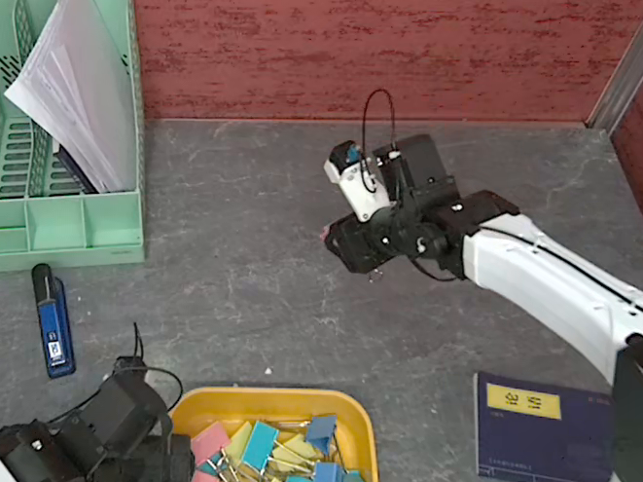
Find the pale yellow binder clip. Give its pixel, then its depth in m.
(293, 456), 0.847 m
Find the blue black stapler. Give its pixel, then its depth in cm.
(52, 298), 97.8 cm
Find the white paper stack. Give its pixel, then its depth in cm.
(77, 81), 95.6 cm
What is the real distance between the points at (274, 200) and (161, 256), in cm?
20.9
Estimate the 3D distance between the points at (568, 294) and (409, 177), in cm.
21.0
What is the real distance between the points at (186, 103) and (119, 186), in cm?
24.2
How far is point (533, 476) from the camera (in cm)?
85.6
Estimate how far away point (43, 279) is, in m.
0.991
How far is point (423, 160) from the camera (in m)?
0.720
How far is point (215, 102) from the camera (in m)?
1.245
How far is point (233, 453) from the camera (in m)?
0.854
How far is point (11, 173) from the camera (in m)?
1.153
